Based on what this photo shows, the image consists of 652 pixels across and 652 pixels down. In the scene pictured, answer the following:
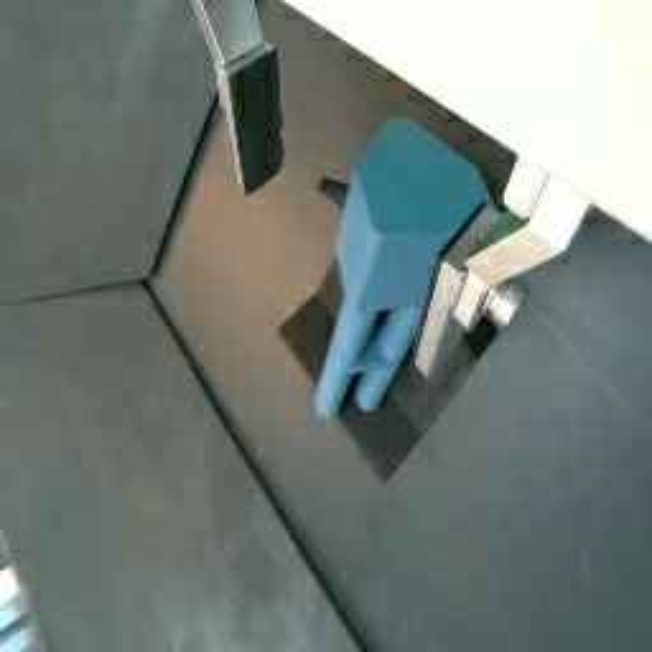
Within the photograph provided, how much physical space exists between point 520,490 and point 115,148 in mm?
411

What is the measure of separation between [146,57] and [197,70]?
4.4 centimetres

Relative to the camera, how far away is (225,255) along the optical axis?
0.387 meters

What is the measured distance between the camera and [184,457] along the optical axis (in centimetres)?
38.8

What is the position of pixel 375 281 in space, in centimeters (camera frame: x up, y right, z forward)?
(1.5, 2.5, 17.8)

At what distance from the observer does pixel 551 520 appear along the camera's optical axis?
25.9cm

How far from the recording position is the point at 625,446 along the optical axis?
0.235 meters

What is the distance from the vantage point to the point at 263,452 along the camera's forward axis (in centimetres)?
38.6

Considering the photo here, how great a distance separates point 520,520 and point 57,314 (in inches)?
18.73

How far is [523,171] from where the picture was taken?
0.084 metres

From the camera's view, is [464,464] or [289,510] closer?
[464,464]

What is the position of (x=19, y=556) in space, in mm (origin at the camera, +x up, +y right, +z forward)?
(-158, -273, 359)

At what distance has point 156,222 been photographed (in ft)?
1.367

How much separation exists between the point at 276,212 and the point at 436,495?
0.718 ft

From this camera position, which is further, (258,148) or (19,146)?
(19,146)

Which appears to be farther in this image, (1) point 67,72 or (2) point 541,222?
(1) point 67,72

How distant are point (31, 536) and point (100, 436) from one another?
8.4 cm

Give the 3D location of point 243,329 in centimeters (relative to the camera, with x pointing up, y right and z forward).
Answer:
(-0.3, -7.3, 38.4)

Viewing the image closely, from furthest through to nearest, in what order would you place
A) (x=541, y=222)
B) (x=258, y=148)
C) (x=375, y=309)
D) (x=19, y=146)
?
(x=19, y=146), (x=375, y=309), (x=258, y=148), (x=541, y=222)

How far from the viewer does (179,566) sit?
35.6 cm

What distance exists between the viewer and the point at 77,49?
13.50 inches

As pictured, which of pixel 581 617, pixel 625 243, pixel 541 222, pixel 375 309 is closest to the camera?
pixel 541 222

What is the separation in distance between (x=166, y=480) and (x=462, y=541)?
0.878 feet
